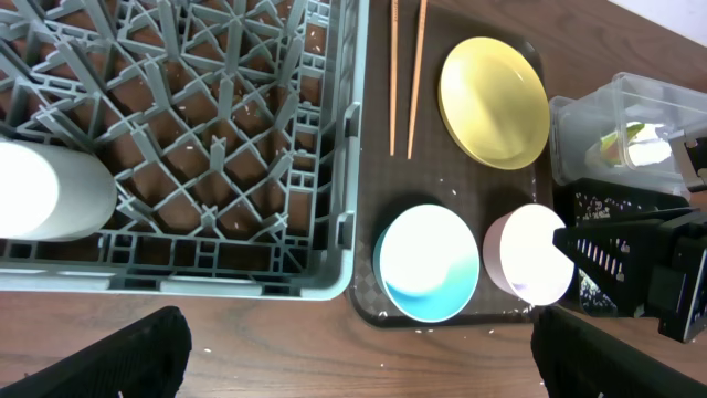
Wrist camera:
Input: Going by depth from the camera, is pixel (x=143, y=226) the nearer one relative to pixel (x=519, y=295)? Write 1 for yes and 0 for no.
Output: 1
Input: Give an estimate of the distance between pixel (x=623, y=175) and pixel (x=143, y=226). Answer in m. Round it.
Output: Looks like 0.56 m.
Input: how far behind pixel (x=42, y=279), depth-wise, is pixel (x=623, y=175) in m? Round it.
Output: My estimate is 0.26 m.
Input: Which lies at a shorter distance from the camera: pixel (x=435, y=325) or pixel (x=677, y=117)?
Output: Pixel (x=435, y=325) is nearer the lens.
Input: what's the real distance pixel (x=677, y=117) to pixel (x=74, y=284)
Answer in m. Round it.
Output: That's roughly 0.84 m.
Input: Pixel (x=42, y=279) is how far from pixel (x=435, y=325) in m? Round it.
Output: roughly 0.36 m
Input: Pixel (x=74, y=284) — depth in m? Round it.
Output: Maybe 0.22 m.
